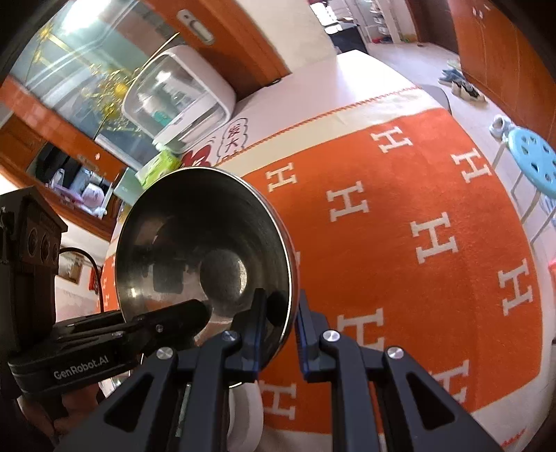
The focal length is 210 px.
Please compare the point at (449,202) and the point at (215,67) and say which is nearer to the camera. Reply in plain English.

Pretty sure it's the point at (449,202).

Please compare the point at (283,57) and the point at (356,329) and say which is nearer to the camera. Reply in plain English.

Pretty sure it's the point at (356,329).

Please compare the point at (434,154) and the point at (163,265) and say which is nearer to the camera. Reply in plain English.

Pretty sure it's the point at (163,265).

